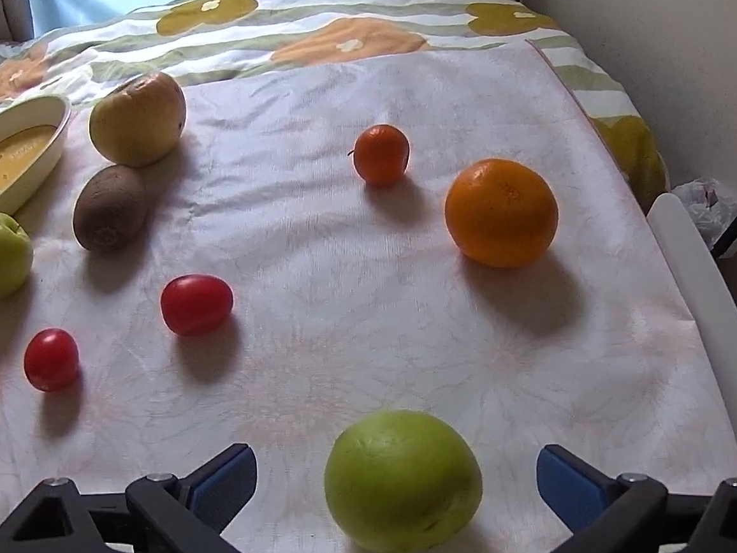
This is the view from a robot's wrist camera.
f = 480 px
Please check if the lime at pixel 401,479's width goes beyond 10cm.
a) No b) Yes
a
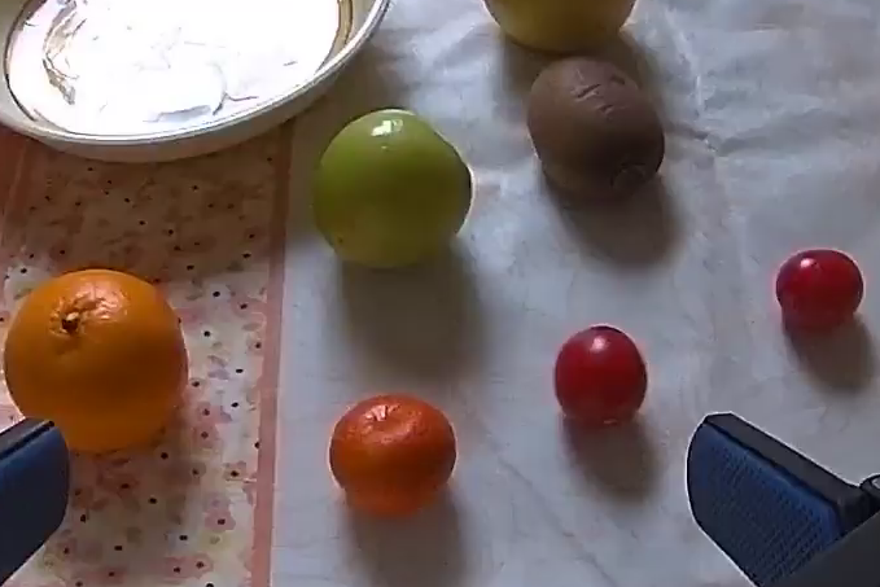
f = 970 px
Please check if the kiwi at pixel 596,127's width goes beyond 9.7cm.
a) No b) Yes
a
